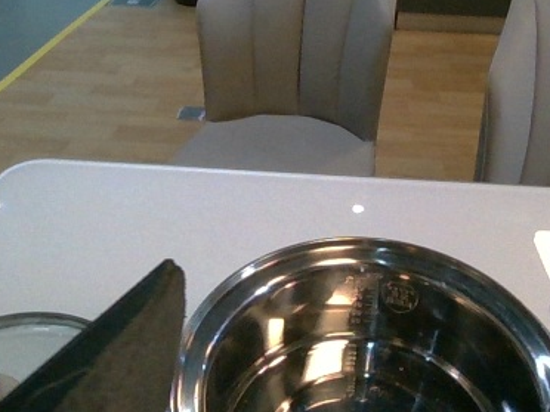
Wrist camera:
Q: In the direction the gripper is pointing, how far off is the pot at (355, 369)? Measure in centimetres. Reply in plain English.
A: For the fingertips to be even with the pot at (355, 369), the arm must advance 23.3 centimetres.
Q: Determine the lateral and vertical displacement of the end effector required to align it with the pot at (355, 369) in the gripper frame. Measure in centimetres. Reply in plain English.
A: To line the gripper up with the pot at (355, 369) in its own frame, it should move 2.4 centimetres right and 29.5 centimetres down.
